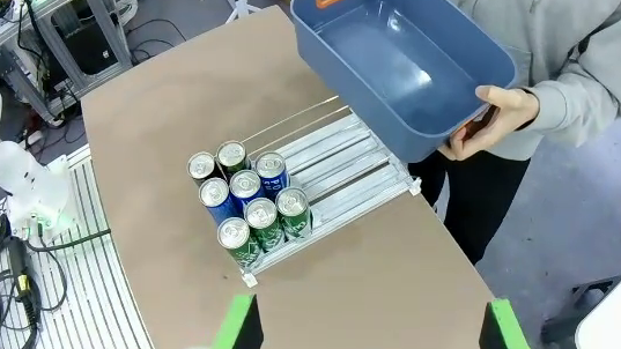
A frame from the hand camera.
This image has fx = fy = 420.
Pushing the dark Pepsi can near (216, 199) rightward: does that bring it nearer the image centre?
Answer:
yes
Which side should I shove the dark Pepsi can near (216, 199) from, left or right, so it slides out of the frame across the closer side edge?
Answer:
right
